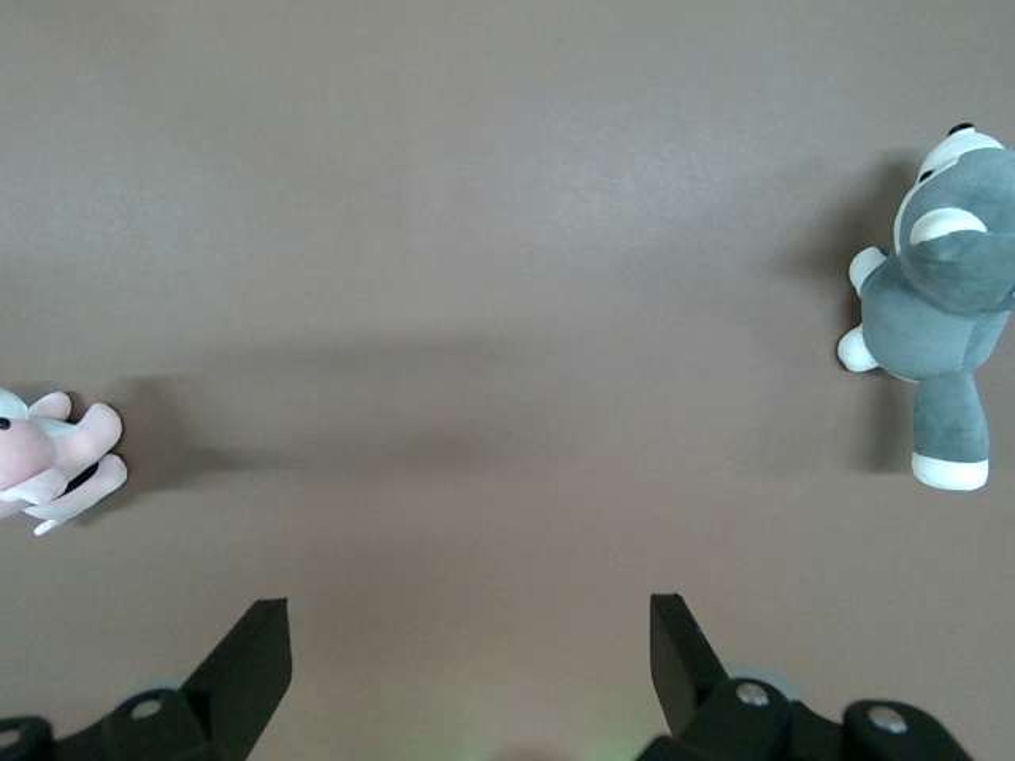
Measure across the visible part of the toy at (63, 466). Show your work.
True size ~ 12.6 cm
Edge pixels: (63, 393), (63, 522)
Size in the image = 522 - 393 = 129 px
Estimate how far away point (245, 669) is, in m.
0.124
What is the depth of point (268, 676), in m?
0.137
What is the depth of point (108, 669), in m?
0.689
